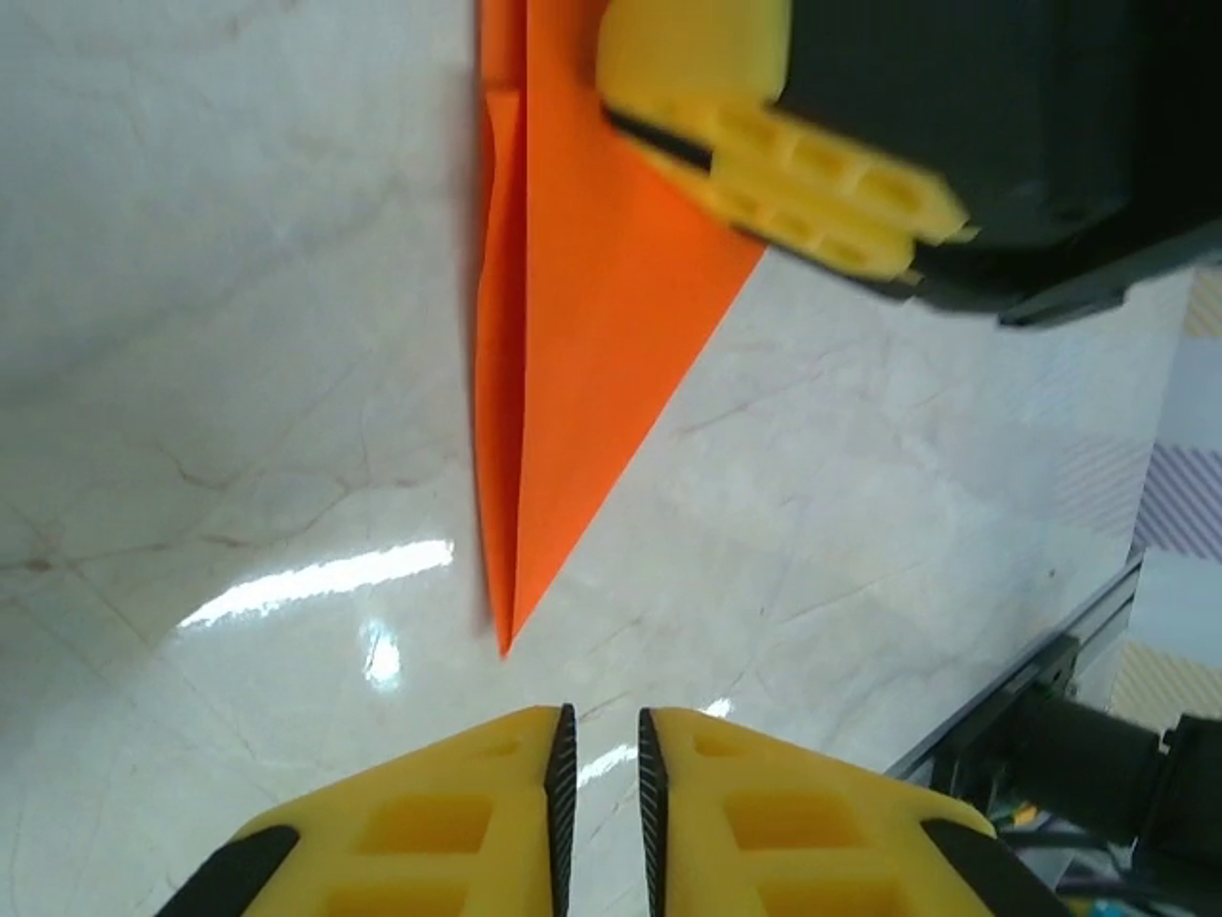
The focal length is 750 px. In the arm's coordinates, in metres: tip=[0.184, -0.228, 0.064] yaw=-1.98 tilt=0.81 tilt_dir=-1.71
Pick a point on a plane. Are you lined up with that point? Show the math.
Plane: pixel (575, 325)
Where the gripper would land if lowered straight down: (391, 613)
Error right in the image ≈ 0.039 m
Error up in the image ≈ 0.046 m
Image right, in the arm's axes = (cos(yaw), sin(yaw)) = (cos(-1.98), sin(-1.98)) = (-0.398, -0.917)
Image up, in the arm's axes = (-sin(yaw), cos(yaw)) = (0.917, -0.398)
Move = error right × image right + error up × image up = 0.039 × (-0.398, -0.917) + 0.046 × (0.917, -0.398) = (0.027, -0.054) m
New position = tip + move = (0.184, -0.228) + (0.027, -0.054) = (0.211, -0.282) m
Distance to move = √(0.027² + (-0.054)²) = 0.060 m
Lined up (within 0.02 m)? 0.060 ≥ 0.02, so no
